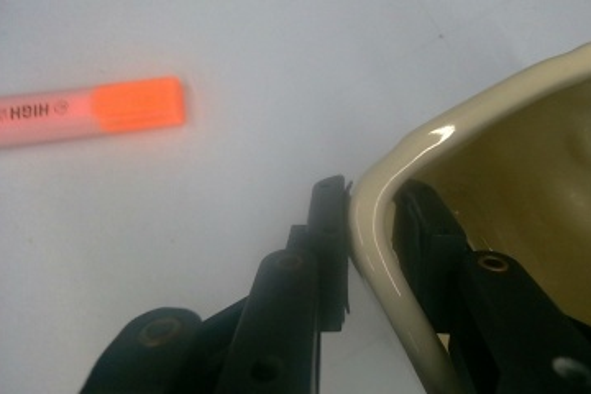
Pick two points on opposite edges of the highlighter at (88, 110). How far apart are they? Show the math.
Real size ≈ 2.3 cm
Edge pixels: (86, 89), (92, 135)
Size in pixels = √((92 − 86)² + (135 − 89)²) = 46 px
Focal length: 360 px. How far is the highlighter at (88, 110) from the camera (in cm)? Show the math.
Distance = focal length × real size ÷ size in pixels = 360 × 2.3 ÷ 46 = 18.0 cm
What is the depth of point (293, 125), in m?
0.19
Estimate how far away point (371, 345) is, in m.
0.17
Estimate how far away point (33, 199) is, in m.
0.18
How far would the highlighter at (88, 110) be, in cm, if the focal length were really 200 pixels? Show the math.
Distance = focal length × real size ÷ size in pixels = 200 × 2.3 ÷ 46 = 10.0 cm
